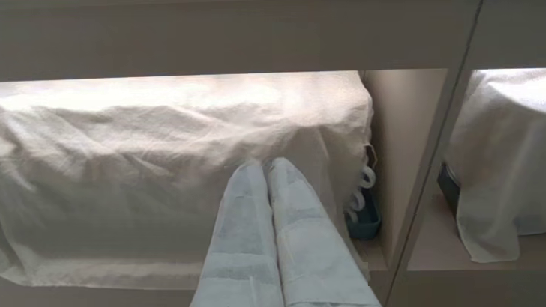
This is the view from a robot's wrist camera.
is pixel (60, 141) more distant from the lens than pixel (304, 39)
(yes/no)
Yes
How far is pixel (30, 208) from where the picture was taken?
83.0cm
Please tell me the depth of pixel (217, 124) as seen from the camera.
86.1cm
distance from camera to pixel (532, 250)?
91.7cm
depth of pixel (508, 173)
87.4cm
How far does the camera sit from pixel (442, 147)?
70.1cm
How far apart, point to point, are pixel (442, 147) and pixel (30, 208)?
68.8cm
